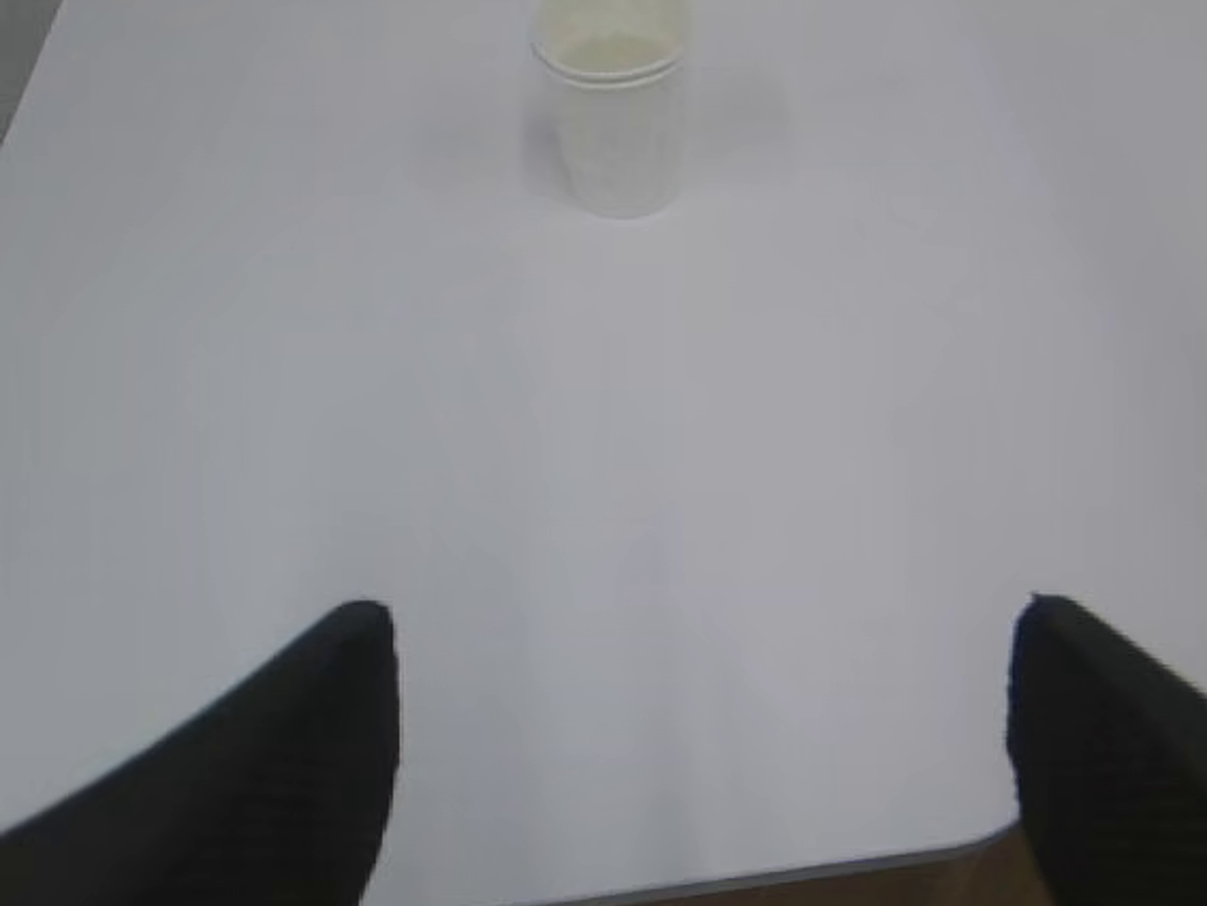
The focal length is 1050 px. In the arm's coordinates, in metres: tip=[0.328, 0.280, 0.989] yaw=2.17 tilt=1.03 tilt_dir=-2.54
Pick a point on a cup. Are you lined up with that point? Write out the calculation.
Cup: at (614, 92)
Spot straight below the gripper: below the image
Error right in the image ≈ -0.031 m
Error up in the image ≈ 0.289 m
Image right, in the arm's axes = (cos(yaw), sin(yaw)) = (cos(2.17), sin(2.17)) = (-0.564, 0.826)
Image up, in the arm's axes = (-sin(yaw), cos(yaw)) = (-0.826, -0.564)
Move = error right × image right + error up × image up = -0.031 × (-0.564, 0.826) + 0.289 × (-0.826, -0.564) = (-0.221, -0.189) m
Target = tip + move = (0.328, 0.280) + (-0.221, -0.189) = (0.107, 0.091) m
Length of the move = √((-0.221)² + (-0.189)²) = 0.291 m
Lined up (within 0.02 m)? 0.291 ≥ 0.02, so no
